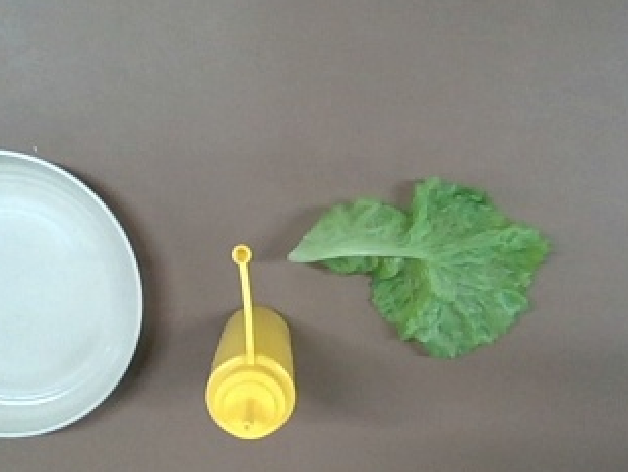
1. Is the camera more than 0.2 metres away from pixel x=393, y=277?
yes
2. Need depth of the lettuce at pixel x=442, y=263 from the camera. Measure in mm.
Depth: 531 millimetres.
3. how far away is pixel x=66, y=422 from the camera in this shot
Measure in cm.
Close to 53.6 centimetres.
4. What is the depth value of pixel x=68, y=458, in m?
Depth: 0.565 metres.
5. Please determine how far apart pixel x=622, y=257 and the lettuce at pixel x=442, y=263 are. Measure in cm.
Somewhere around 13.1 centimetres.
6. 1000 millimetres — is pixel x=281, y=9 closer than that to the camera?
yes
